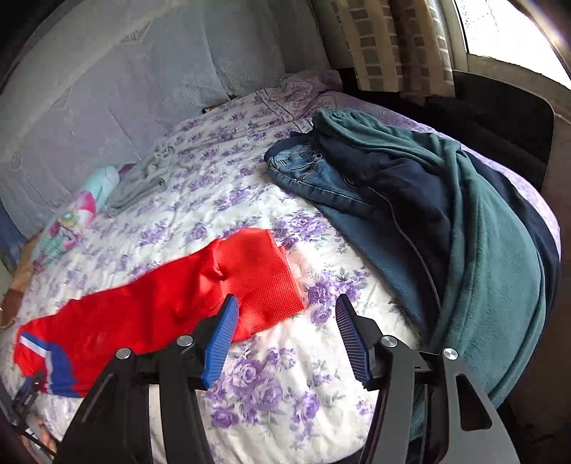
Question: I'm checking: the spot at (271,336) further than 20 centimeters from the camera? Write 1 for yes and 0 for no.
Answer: 0

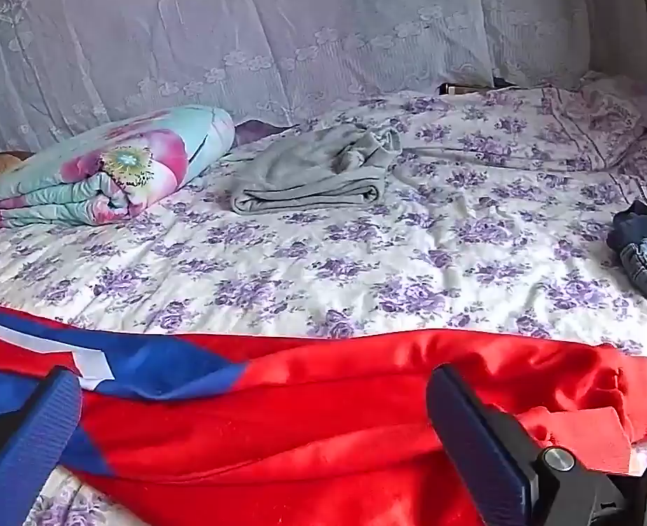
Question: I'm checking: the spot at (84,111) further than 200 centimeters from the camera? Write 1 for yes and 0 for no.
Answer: 0

